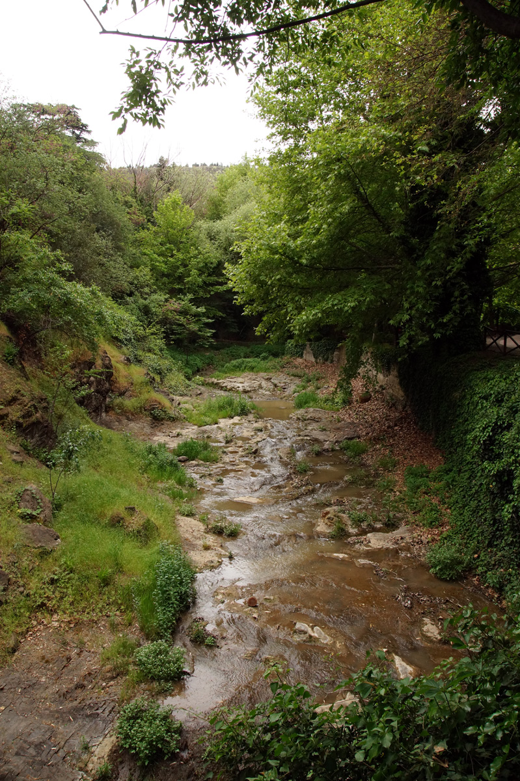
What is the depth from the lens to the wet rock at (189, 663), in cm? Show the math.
Edge pixels: (189, 650), (188, 675)
True size across the line of sight ~ 28.8 cm
Size in the image = sqrt((189 - 188)**2 + (675 - 650)**2) = 25 px
Focal length ~ 390 px
Distance from the camera = focal length * true size / size in the image = 390 * 28.8 / 25 = 449.3 cm
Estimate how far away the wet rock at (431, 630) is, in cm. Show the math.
Edge pixels: (422, 622), (441, 639)
True size across the line of sight ~ 33.4 cm
Size in the image = sqrt((441 - 422)**2 + (639 - 622)**2) = 25 px
Distance from the camera = focal length * true size / size in the image = 390 * 33.4 / 25 = 521.0 cm
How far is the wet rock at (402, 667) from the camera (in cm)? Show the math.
Edge pixels: (395, 654), (402, 679)
True size across the line of sight ~ 30.1 cm
Size in the image = sqrt((402 - 395)**2 + (679 - 654)**2) = 26 px
Distance from the camera = focal length * true size / size in the image = 390 * 30.1 / 26 = 451.5 cm
